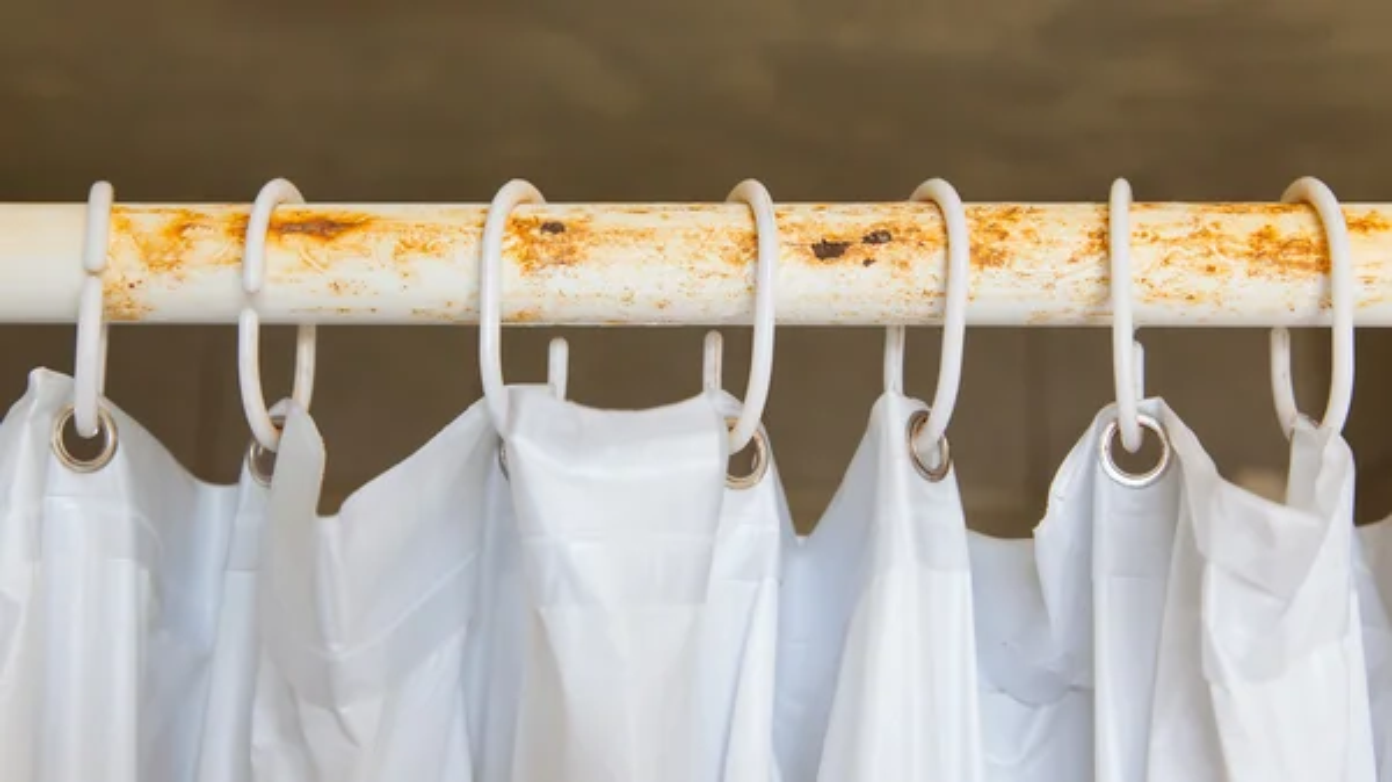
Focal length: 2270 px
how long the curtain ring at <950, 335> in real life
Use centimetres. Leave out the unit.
6.2
